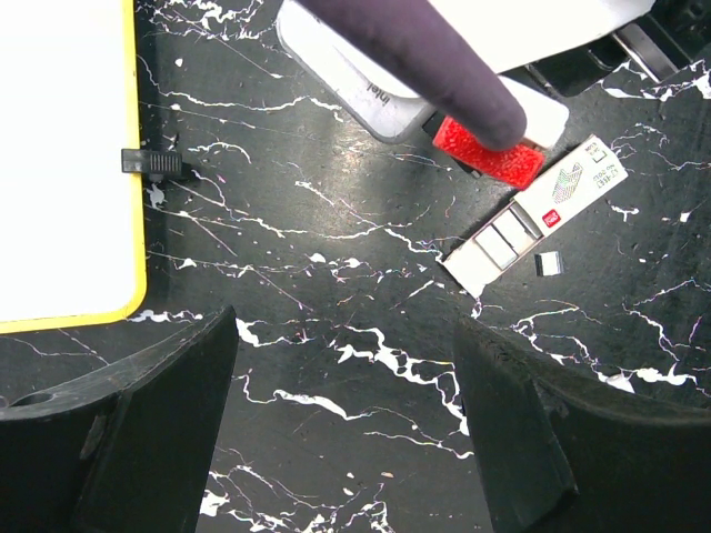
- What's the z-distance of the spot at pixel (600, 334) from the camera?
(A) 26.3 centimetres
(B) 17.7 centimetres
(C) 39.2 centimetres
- A
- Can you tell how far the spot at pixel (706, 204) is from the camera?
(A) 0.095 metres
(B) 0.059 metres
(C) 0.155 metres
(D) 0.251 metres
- D
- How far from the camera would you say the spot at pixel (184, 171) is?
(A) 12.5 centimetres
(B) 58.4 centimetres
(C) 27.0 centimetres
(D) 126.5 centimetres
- C
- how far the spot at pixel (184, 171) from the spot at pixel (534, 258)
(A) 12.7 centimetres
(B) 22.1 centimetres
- B
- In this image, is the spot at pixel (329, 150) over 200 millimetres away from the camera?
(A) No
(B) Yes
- B
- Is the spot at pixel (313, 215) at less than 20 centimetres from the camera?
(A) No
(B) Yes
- A
